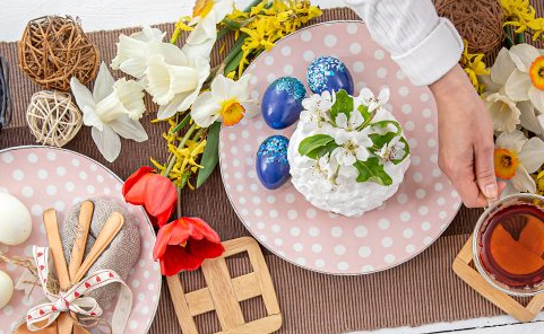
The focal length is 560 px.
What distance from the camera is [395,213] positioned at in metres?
0.73

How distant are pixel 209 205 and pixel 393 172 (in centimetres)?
27

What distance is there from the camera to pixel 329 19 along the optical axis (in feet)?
2.57

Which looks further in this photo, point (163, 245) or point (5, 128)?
point (5, 128)

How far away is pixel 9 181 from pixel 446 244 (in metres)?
0.61

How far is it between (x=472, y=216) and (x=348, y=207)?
0.21 meters

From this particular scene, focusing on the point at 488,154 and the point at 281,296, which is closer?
the point at 488,154

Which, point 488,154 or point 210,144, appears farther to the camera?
point 210,144

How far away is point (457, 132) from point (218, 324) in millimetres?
417

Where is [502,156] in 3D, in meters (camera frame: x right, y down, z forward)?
(0.29, -0.01, 0.70)

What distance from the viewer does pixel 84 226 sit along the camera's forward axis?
742mm

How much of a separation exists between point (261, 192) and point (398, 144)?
211mm

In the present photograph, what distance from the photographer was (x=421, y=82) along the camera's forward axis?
59cm

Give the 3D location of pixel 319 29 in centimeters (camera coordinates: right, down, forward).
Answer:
(6, -18, 73)

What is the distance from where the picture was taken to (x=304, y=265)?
0.74m

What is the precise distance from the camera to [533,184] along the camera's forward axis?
701mm

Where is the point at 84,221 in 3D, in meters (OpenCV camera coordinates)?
(-0.25, 0.07, 0.74)

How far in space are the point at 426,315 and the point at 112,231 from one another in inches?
17.3

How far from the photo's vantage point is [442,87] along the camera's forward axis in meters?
0.59

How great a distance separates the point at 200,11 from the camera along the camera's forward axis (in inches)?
28.3

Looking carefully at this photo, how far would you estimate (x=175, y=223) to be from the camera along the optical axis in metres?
0.68
